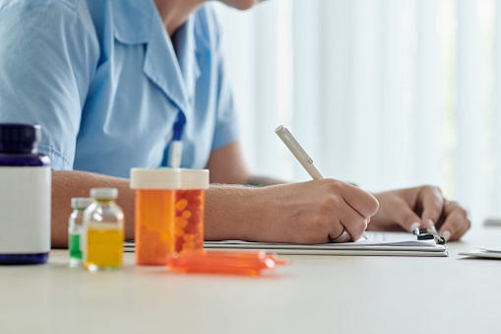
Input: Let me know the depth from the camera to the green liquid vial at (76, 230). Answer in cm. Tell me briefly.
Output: Its depth is about 76.1cm.
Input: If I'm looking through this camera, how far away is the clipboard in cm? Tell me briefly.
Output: I'd say 87.2cm.
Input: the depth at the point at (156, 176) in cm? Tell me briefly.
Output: Looks like 73.4cm.
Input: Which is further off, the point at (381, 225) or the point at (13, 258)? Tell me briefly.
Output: That would be the point at (381, 225).
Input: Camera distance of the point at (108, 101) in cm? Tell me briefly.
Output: About 122.2cm from the camera.
